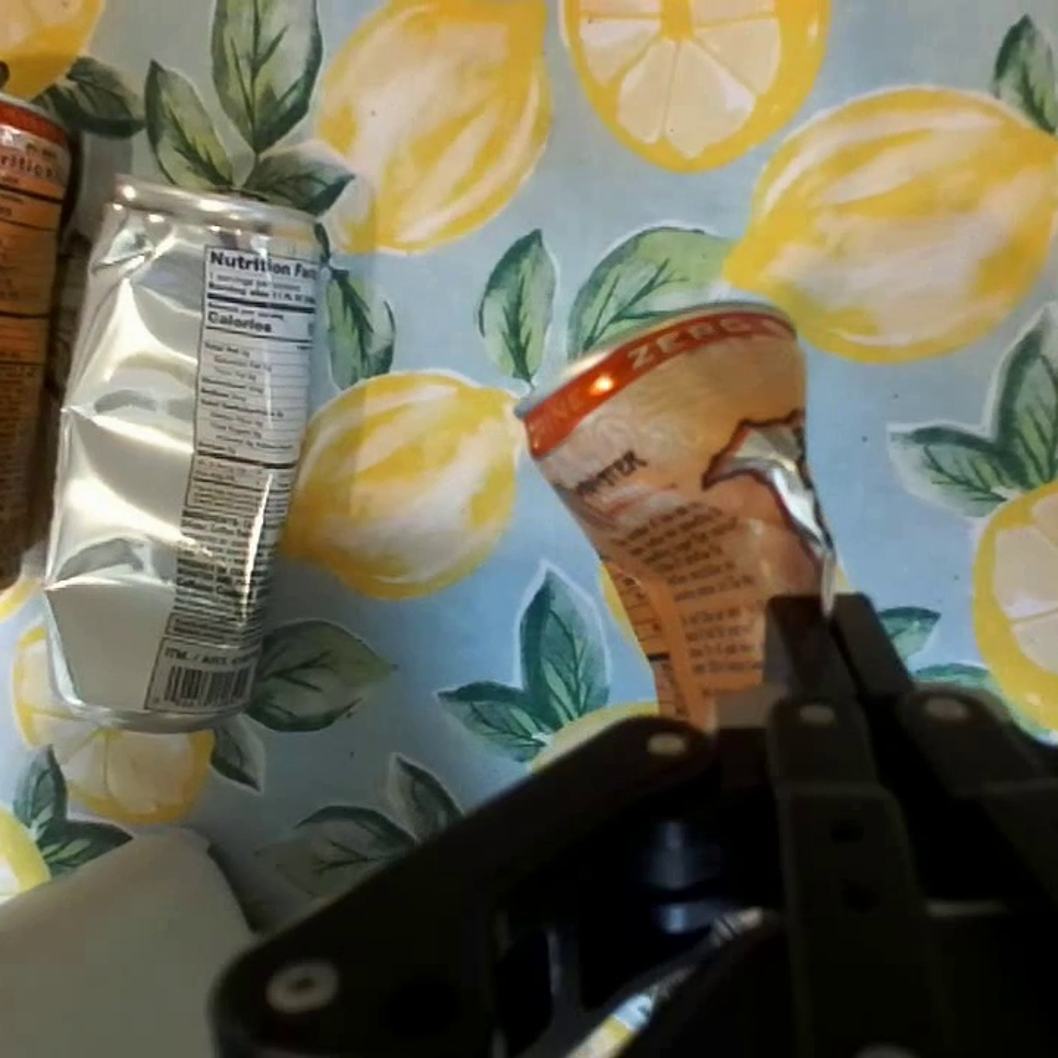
How far does the camera sit from the crushed silver metal can located at <165, 454>? (in meters) Number only.
0.30
the crushed silver metal can located at <165, 454>, width
(in meters) Number only.
0.07
What length does the crushed silver metal can located at <165, 454> have? (in meters) Number only.
0.15
